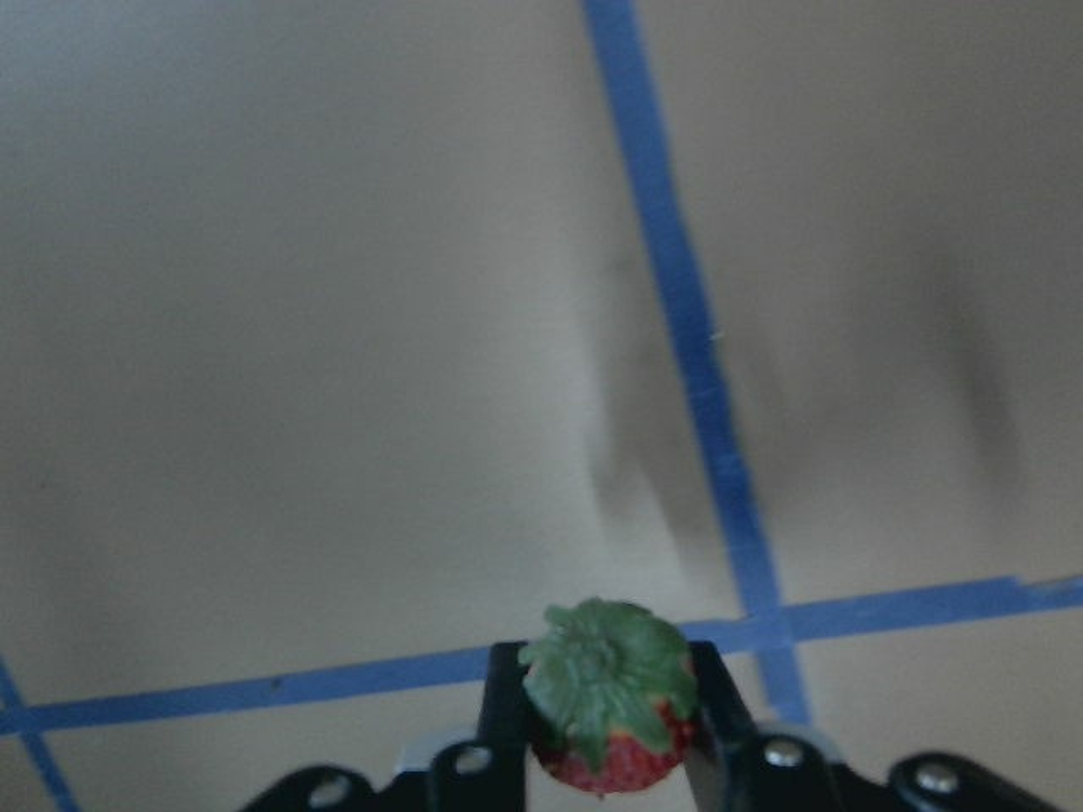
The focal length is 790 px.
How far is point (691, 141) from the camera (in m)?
0.158
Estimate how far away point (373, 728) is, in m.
0.220
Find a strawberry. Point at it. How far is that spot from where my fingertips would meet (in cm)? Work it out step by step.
Where the fingertips would meet: at (603, 691), depth ≈ 16.0 cm
Strawberry: at (611, 684), depth ≈ 12.9 cm
Ahead = object depth - fingertip depth = 12.9 - 16.0 = -3.1 cm
Right of the fingertips ≈ -0.1 cm
Down from the fingertips ≈ -1.3 cm
Straight-line distance = sqrt(ahead^2 + right^2 + down^2) = sqrt((-3.1)^2 + (-0.1)^2 + (-1.3)^2) = 3.4 cm
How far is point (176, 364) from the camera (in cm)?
20.0
